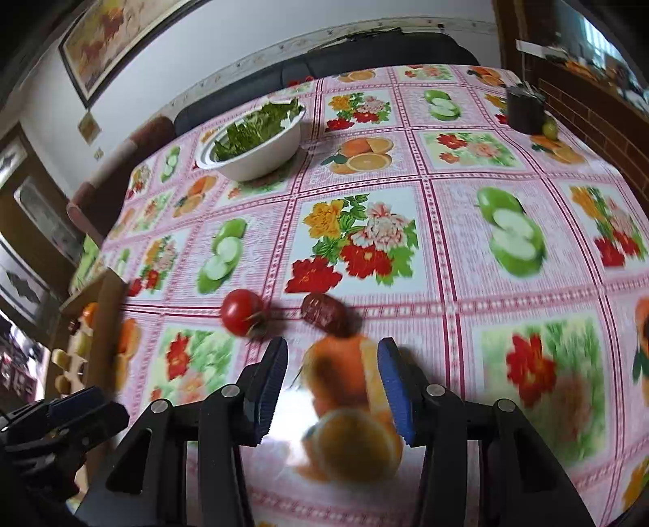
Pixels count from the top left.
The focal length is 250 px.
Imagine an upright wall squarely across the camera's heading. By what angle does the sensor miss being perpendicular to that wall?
40°

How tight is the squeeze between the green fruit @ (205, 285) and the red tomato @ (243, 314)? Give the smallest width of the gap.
2 inches

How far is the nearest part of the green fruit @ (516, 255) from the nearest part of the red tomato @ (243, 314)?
6 inches

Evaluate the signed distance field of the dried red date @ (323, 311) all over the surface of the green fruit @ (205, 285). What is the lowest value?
4 inches

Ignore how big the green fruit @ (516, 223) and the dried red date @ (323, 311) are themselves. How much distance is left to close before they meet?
5 inches

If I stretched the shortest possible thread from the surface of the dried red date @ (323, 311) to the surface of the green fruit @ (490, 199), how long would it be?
5 inches

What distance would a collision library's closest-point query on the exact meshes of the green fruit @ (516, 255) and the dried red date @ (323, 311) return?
4 inches

